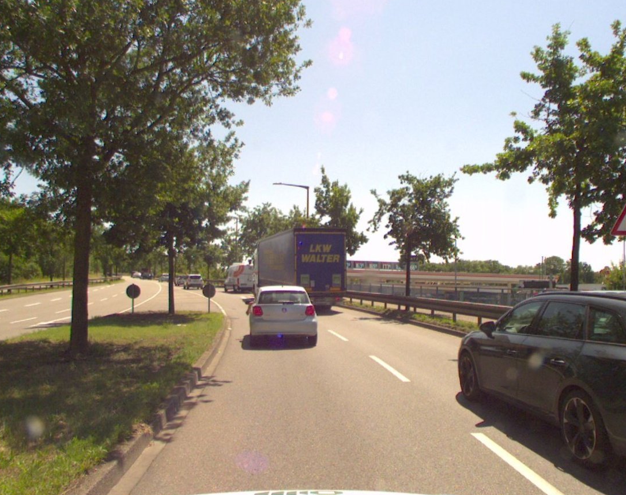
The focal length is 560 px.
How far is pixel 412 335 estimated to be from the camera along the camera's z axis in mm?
15711

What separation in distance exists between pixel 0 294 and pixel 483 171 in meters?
40.8

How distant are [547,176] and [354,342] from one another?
581cm

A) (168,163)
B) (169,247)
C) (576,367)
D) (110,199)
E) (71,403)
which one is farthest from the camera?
(169,247)

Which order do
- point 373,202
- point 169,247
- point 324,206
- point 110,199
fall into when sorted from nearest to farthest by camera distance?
1. point 110,199
2. point 169,247
3. point 373,202
4. point 324,206

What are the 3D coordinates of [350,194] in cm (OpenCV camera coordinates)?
(233, -326, 3616)

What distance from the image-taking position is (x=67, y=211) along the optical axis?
11109mm

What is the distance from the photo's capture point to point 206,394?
24.8 ft

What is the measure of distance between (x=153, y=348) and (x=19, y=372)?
3042 mm

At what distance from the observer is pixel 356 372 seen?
30.9 ft

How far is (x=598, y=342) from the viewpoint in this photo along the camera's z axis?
4664 millimetres

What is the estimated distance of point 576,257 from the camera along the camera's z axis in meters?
12.3

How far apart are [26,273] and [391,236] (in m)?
58.5

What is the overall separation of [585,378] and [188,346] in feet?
28.5

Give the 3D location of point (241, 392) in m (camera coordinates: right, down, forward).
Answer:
(-1.01, 2.00, 7.66)

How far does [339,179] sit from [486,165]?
25128mm

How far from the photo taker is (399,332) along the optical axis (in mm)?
16732

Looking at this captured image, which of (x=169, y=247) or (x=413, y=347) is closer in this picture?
(x=413, y=347)

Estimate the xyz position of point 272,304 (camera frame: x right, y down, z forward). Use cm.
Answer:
(-96, 135, 1308)

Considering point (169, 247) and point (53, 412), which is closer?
point (53, 412)

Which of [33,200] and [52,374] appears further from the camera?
[33,200]

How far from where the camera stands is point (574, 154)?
36.3 feet

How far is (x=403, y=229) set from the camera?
80.1 ft
